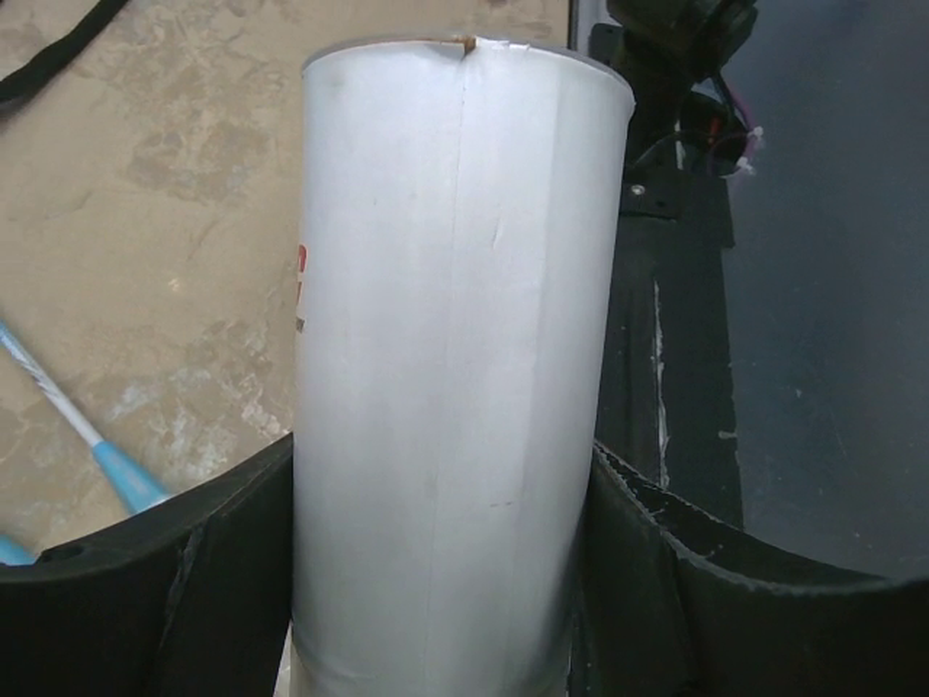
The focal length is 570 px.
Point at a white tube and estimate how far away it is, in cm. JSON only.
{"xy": [462, 159], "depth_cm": 8.5}
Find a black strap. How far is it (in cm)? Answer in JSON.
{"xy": [34, 71], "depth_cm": 38.5}
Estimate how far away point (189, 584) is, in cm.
7.8
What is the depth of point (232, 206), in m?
0.37
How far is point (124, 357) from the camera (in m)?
0.32
